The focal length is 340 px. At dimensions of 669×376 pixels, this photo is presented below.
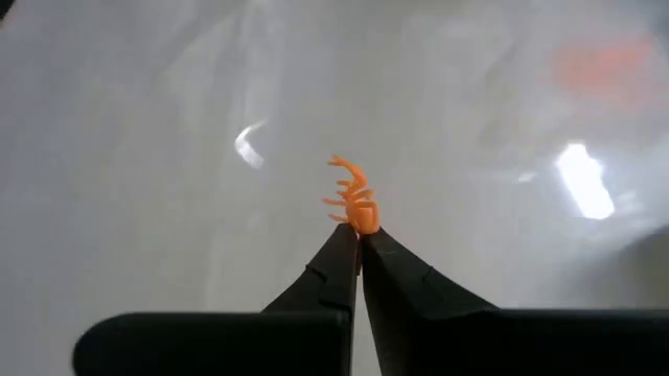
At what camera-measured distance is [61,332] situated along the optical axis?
0.162 meters

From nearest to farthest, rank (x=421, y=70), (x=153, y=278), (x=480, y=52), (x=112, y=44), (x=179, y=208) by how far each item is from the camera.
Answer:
(x=153, y=278), (x=179, y=208), (x=112, y=44), (x=421, y=70), (x=480, y=52)

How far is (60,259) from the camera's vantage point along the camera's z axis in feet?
0.581

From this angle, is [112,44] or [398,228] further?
[112,44]

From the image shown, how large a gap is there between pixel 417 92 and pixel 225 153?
166mm

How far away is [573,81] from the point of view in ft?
1.093

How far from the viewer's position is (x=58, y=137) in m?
0.210

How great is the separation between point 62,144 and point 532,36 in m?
0.432

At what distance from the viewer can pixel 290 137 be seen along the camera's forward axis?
241 millimetres

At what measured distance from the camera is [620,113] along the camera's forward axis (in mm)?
323

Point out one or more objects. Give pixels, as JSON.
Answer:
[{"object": "orange spider trinket", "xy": [353, 195]}]

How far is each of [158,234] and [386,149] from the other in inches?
6.32

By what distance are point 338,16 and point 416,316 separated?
31.7 centimetres

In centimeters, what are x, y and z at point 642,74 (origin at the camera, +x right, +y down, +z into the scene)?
(33.3, -12.0, 36.0)

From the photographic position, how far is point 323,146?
0.242 meters

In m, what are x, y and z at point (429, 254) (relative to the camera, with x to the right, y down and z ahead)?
(0.062, 0.043, 0.217)

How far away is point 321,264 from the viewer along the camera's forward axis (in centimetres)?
7.7

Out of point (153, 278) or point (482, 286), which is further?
point (482, 286)
